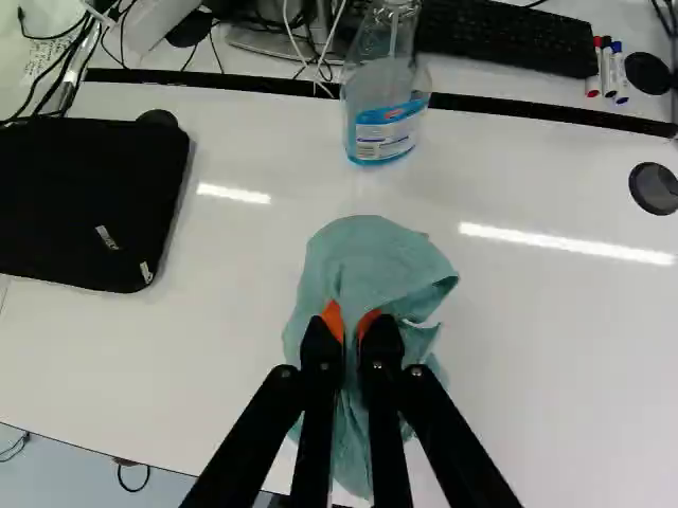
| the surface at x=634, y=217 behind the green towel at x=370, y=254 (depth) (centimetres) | 22.9 |
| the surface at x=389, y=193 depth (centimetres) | 38.9 |
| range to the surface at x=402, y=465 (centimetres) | 8.6 |
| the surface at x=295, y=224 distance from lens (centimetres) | 37.7 |
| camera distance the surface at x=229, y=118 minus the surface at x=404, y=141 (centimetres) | 5.5 |
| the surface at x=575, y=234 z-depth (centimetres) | 37.4 |
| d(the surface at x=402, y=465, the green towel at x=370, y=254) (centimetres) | 9.7 |
